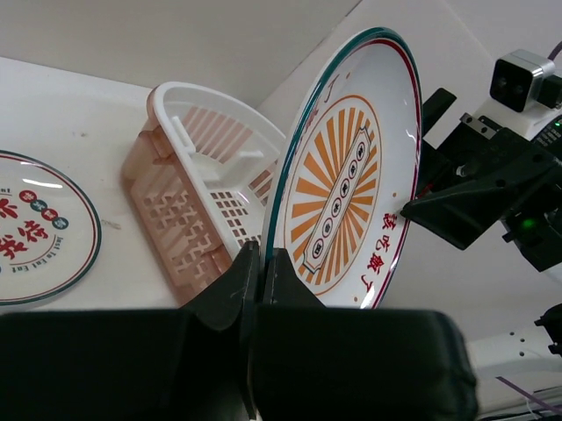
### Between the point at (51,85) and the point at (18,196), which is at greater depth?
The point at (51,85)

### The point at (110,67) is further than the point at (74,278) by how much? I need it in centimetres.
23.8 cm

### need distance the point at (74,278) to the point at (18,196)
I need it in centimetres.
12.5 cm

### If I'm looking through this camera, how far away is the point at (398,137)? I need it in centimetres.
24.3 cm

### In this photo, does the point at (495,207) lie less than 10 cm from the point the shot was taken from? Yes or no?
No

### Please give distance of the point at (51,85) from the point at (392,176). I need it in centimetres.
57.6 cm

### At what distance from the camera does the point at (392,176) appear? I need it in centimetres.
26.1 cm

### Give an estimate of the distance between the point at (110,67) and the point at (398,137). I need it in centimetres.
61.0 cm

